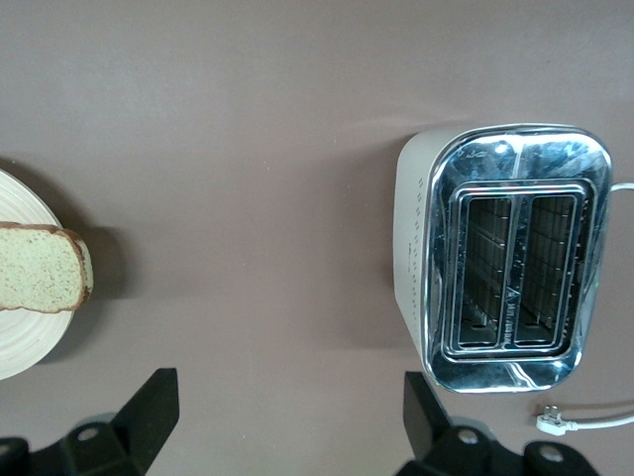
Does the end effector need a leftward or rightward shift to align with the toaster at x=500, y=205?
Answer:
right
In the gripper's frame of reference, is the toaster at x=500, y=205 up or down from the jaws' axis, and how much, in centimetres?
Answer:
up by 6.9 cm
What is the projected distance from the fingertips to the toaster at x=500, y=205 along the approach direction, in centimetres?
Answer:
roughly 18.1 cm
